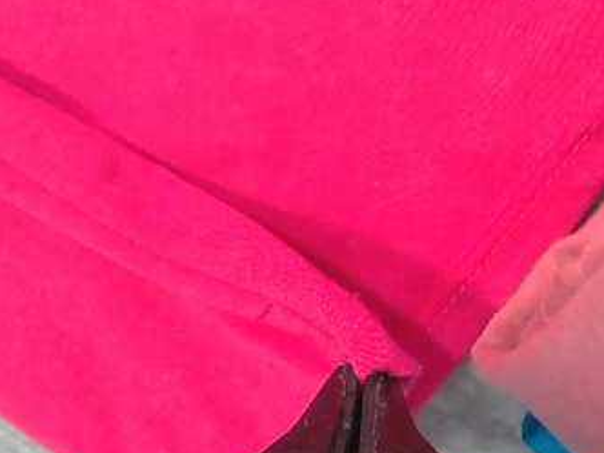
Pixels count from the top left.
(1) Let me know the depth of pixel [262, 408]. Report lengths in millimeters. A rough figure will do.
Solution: Roughly 179 mm from the viewpoint.
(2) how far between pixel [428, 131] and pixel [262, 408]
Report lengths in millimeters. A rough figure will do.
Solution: Roughly 79 mm in a straight line.
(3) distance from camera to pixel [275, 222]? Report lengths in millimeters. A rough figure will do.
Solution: Maybe 176 mm.
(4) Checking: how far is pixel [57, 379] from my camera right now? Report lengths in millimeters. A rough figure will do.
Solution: 192 mm or so.
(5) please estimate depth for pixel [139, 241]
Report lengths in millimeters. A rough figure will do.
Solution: About 178 mm from the camera.
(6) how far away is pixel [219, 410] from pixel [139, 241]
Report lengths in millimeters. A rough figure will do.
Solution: They're about 47 mm apart.
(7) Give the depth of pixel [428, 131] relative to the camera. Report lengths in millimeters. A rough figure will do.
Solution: Somewhere near 167 mm.
